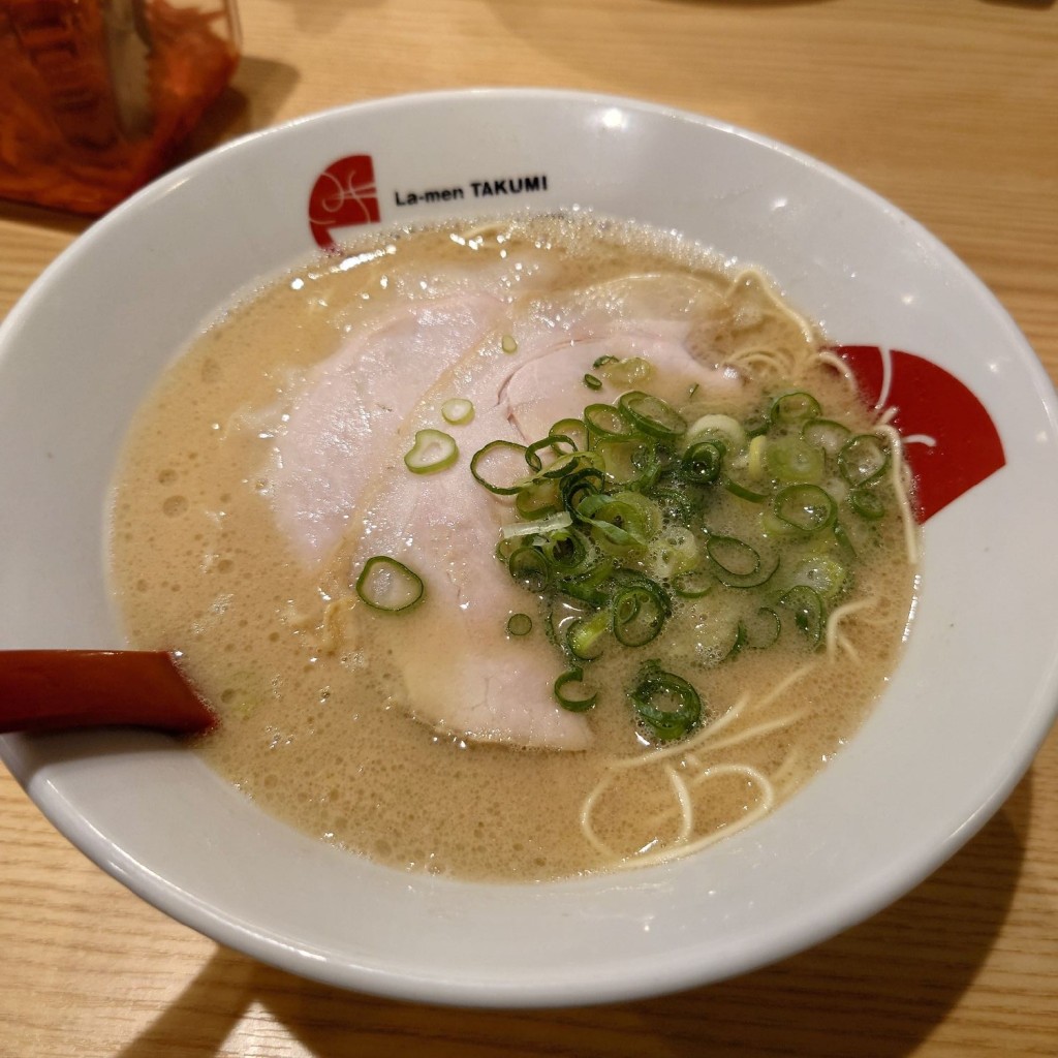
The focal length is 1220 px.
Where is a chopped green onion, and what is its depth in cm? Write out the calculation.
Location: (537, 526)
Opposite edges: (499, 533), (572, 519)
Size in pixels = sqrt((572 - 499)**2 + (533 - 519)**2) = 74 px
True size ~ 1.5 cm
Depth = focal length * true size / size in pixels = 1220 * 1.5 / 74 = 24.7 cm
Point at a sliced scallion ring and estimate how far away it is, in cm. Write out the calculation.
Location: (665, 704)
Opposite edges: (642, 672), (689, 734)
Size in pixels = sqrt((689 - 642)**2 + (734 - 672)**2) = 78 px
True size ~ 1.5 cm
Depth = focal length * true size / size in pixels = 1220 * 1.5 / 78 = 23.5 cm
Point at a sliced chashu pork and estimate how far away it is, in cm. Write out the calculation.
Location: (471, 520)
Opposite edges: (430, 722), (585, 294)
Size in pixels = sqrt((585 - 430)**2 + (722 - 294)**2) = 455 px
True size ~ 9.3 cm
Depth = focal length * true size / size in pixels = 1220 * 9.3 / 455 = 24.9 cm
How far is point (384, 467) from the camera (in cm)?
26.0
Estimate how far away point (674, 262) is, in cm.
29.7
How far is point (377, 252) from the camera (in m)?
0.299
